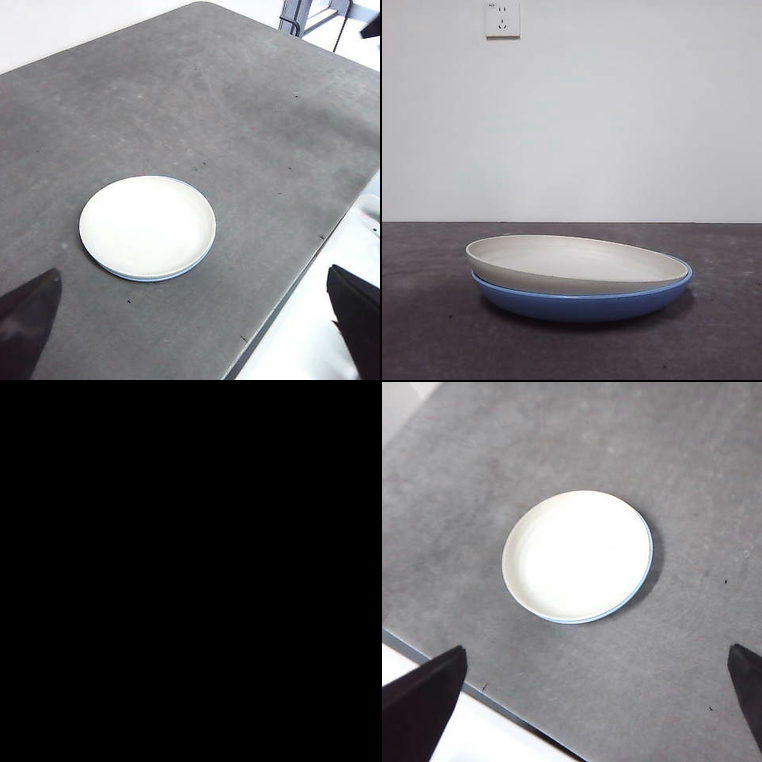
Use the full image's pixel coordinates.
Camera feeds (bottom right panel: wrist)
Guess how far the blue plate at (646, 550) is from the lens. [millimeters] 459
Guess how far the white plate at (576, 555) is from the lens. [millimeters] 501
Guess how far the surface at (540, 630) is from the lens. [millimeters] 478
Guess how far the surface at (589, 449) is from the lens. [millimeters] 606
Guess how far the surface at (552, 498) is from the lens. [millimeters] 539
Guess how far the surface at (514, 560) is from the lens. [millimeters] 526
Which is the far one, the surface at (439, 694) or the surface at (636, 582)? surface at (636, 582)
